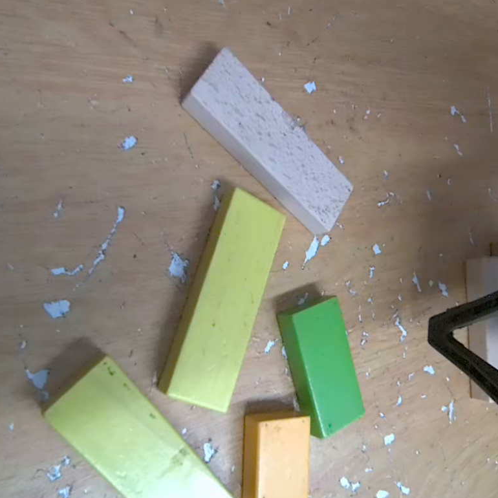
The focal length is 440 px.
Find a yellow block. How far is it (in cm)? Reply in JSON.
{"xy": [233, 268], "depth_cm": 19.2}
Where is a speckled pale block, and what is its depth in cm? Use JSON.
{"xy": [229, 104], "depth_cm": 19.3}
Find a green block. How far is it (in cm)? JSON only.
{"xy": [311, 328], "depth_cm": 21.2}
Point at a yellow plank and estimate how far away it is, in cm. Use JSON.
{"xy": [104, 416], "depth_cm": 16.2}
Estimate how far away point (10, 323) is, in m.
0.16
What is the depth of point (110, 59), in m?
0.18
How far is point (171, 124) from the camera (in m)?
0.19
